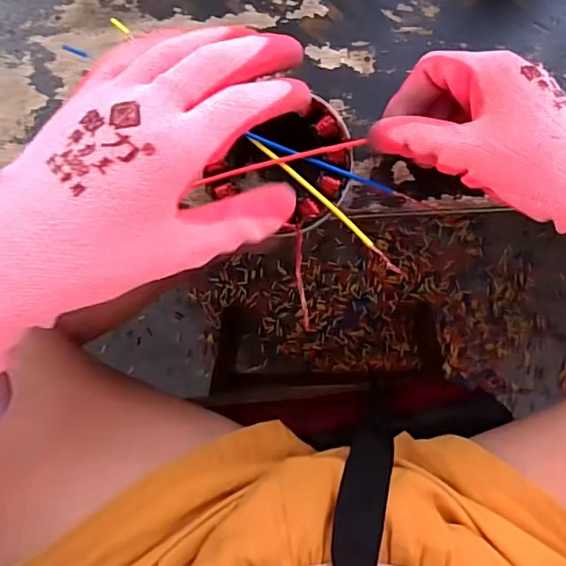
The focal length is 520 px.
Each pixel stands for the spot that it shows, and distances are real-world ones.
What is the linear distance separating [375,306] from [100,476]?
1.721ft

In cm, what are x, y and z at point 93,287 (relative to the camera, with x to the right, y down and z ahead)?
(-7.0, -0.2, 20.8)

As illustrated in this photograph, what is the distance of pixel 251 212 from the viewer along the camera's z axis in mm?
239

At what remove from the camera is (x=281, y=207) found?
247 mm

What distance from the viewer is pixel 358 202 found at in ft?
1.07

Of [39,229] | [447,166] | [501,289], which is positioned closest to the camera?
[39,229]

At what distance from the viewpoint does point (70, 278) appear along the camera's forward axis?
0.653ft

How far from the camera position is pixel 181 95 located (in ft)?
0.67

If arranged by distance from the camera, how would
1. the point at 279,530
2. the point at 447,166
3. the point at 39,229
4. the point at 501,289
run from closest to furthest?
the point at 39,229
the point at 447,166
the point at 279,530
the point at 501,289

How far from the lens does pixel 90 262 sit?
200mm

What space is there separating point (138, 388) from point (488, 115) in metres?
0.39

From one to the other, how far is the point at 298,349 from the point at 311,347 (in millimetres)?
22

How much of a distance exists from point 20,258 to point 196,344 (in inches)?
29.38

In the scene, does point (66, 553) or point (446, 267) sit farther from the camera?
point (446, 267)

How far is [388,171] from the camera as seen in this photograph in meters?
0.32

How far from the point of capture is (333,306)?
2.955ft

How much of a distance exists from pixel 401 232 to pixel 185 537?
586mm

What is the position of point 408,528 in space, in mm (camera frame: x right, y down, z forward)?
(84, 150, 370)

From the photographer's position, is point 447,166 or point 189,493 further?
point 189,493

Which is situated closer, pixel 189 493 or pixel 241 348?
pixel 189 493

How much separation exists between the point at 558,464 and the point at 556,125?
0.28m

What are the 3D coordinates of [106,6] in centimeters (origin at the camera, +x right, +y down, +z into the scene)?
(-11.9, -18.9, 33.2)

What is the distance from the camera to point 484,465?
43.0 cm
